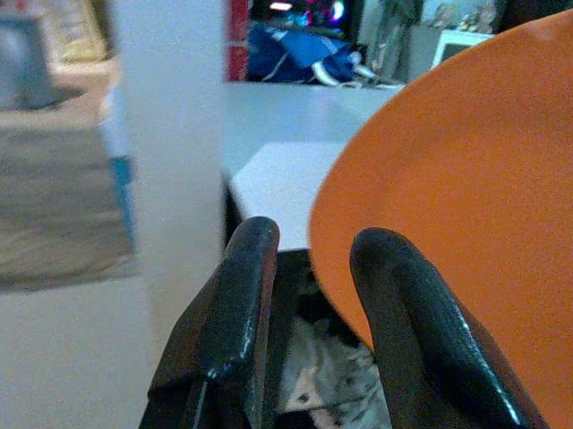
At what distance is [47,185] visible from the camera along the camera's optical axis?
1.033 ft

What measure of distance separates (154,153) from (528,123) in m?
0.287

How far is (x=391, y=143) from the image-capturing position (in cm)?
18.6

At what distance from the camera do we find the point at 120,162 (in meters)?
0.326

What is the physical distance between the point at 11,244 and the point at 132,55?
8.08 inches

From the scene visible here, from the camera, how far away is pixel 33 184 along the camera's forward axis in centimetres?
31.1

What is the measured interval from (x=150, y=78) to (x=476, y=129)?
0.830 ft

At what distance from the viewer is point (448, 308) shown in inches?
2.54

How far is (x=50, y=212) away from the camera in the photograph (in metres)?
0.327

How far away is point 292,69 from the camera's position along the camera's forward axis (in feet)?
3.235

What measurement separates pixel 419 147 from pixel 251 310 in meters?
0.146

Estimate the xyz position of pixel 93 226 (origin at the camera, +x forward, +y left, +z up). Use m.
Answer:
(0.349, 0.188, -0.012)

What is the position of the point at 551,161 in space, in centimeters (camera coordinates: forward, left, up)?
(15.5, -11.2, 2.3)

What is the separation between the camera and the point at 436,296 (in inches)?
2.65

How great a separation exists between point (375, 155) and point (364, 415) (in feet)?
2.215

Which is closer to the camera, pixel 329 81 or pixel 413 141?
pixel 413 141

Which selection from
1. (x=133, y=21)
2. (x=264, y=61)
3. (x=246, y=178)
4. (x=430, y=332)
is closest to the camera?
(x=430, y=332)

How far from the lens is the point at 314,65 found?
99.5 cm

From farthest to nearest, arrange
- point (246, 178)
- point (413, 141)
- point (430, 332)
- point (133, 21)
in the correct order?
point (246, 178)
point (133, 21)
point (413, 141)
point (430, 332)

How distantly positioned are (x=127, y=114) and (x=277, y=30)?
2.473 ft

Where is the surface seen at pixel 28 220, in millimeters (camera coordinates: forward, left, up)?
(324, 234, -6)

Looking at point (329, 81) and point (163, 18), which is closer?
point (163, 18)

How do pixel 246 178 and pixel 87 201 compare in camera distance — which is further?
pixel 246 178
